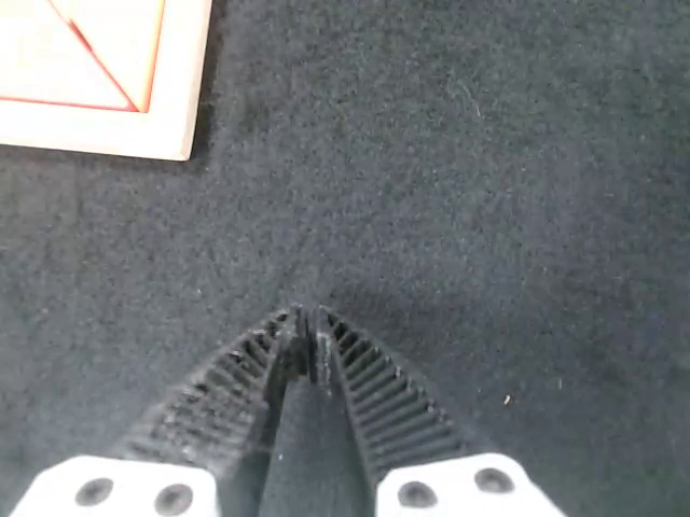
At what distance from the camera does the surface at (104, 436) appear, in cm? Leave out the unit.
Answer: 13.6
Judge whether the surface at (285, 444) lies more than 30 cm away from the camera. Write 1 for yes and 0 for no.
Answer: 0
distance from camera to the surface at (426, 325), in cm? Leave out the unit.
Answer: 13.7
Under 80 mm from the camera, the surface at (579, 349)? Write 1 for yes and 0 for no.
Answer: 0
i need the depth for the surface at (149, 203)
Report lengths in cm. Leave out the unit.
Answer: 14.3
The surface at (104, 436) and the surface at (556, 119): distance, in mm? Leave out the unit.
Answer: 156
